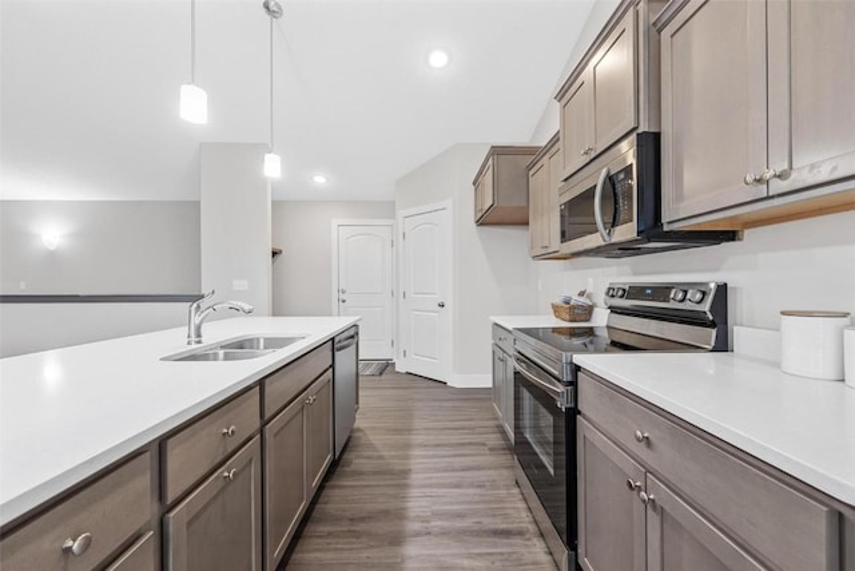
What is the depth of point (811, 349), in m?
0.983
